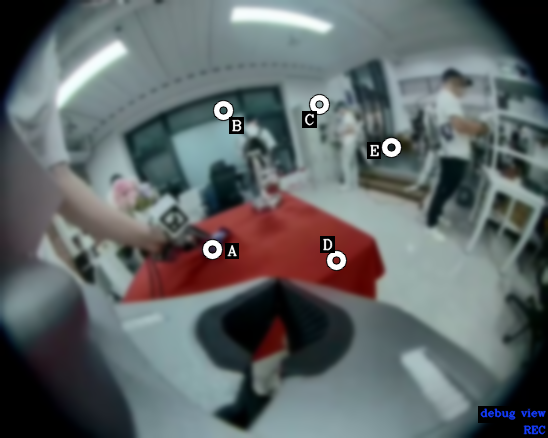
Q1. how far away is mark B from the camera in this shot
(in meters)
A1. 2.21 m

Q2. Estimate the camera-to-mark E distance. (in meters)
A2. 4.23 m

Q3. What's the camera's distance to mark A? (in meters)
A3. 0.38 m

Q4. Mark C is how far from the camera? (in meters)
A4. 2.13 m

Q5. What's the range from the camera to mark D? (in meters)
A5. 0.25 m

